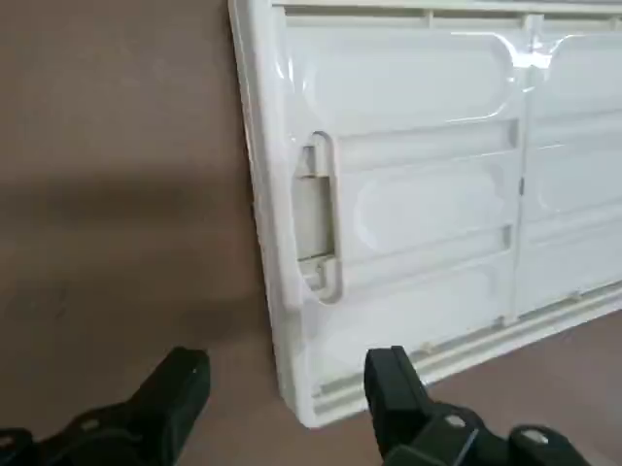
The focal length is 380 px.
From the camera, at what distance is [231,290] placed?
0.860 ft

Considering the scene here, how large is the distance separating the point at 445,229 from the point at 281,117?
0.499 feet

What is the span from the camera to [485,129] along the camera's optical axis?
0.901 ft

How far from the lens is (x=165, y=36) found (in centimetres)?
21.2

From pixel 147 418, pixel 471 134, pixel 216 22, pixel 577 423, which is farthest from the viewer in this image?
pixel 577 423

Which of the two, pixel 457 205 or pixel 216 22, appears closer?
pixel 216 22

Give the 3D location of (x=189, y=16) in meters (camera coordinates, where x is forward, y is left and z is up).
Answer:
(0.214, 0.072, 0.127)

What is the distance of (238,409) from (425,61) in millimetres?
281

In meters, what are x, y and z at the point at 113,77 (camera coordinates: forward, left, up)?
(0.207, 0.112, 0.089)

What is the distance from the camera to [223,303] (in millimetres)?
262

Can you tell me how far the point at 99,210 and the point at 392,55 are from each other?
201mm

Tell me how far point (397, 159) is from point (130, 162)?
0.17 m

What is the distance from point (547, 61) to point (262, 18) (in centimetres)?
22.4

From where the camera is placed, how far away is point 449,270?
0.964 feet

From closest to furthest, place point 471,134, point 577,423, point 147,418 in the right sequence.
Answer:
point 147,418
point 471,134
point 577,423

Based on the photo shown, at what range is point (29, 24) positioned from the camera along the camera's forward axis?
0.616ft

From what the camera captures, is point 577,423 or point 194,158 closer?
point 194,158

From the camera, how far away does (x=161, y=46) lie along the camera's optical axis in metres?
0.21

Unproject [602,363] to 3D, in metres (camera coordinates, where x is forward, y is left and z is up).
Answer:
(0.459, -0.354, -0.156)

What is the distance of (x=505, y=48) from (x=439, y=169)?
98 millimetres

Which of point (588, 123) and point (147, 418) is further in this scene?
point (588, 123)

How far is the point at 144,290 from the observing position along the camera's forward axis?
24.0 centimetres

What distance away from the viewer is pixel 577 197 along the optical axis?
0.33 metres
